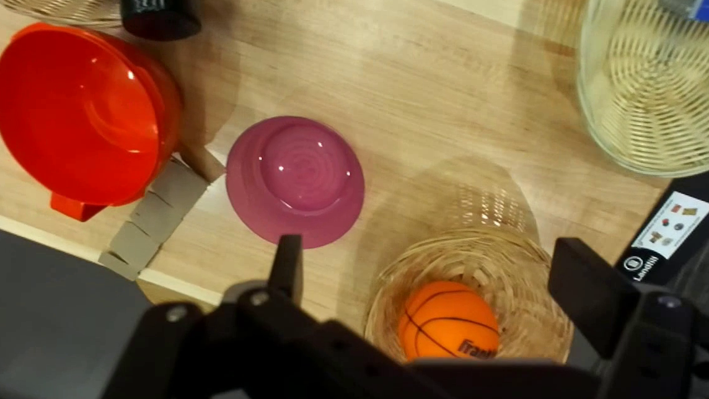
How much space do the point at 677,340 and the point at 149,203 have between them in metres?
0.457

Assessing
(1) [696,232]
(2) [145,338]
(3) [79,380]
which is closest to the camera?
(2) [145,338]

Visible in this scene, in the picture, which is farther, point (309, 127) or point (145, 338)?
point (309, 127)

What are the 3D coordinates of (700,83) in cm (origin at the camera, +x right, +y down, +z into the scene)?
(26.3, -8.8, 35.3)

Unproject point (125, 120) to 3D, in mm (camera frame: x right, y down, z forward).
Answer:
(-213, -74, 419)

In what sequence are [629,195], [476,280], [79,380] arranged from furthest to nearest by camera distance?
[79,380] → [476,280] → [629,195]

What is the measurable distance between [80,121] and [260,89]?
171 millimetres

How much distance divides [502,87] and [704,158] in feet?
0.498

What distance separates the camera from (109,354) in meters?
2.033

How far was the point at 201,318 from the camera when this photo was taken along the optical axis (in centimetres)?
10.6

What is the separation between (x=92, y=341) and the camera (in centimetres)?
200.8

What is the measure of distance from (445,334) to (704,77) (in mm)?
280

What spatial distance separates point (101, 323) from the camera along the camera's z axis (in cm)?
194.9

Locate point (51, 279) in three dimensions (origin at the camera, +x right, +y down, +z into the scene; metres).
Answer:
(-1.272, 0.334, 1.874)

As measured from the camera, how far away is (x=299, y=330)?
9.5 centimetres

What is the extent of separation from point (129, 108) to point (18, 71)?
8.6cm

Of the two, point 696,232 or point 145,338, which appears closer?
point 145,338

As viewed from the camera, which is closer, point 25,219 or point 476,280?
point 476,280

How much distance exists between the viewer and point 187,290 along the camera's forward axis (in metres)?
0.502

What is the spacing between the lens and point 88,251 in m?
0.496

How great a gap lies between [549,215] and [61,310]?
7.085 ft

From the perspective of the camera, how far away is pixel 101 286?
6.076 ft

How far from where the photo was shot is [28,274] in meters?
1.877
